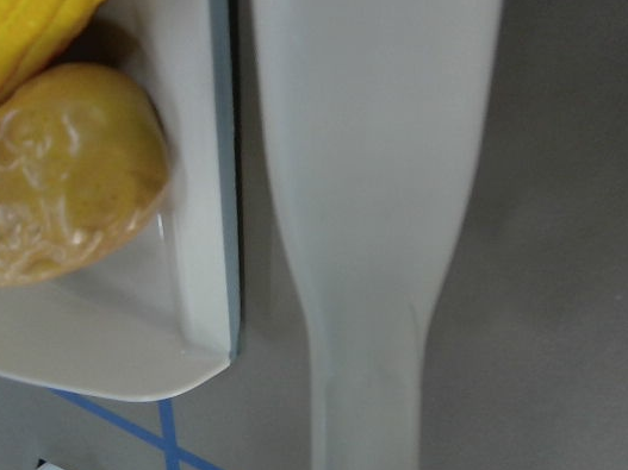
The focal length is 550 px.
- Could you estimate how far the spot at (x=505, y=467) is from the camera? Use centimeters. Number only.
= 19.8
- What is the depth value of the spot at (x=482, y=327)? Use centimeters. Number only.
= 17.8
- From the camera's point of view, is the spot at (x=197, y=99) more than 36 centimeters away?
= No.
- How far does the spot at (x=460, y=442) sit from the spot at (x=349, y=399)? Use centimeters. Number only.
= 8.8
